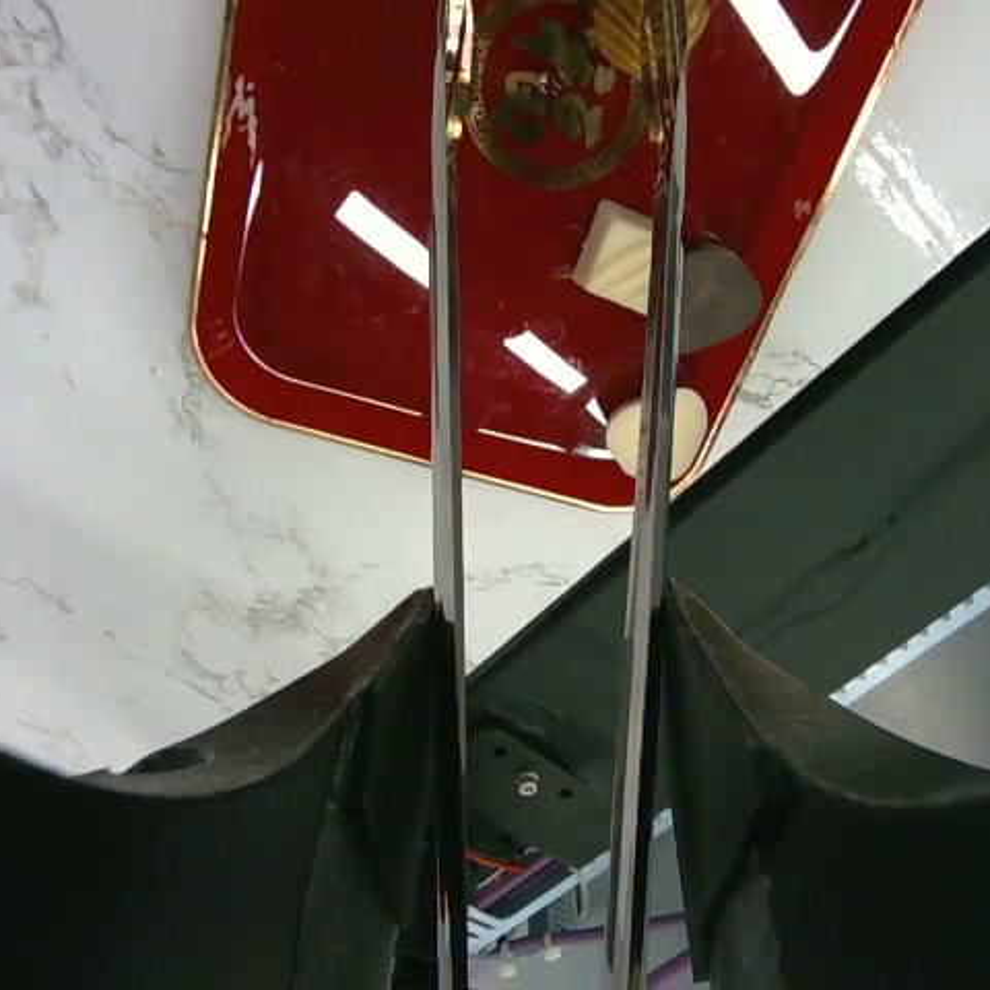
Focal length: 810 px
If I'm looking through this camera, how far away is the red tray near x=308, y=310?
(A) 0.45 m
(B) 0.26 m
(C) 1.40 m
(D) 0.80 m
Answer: B
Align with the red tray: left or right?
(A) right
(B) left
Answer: B
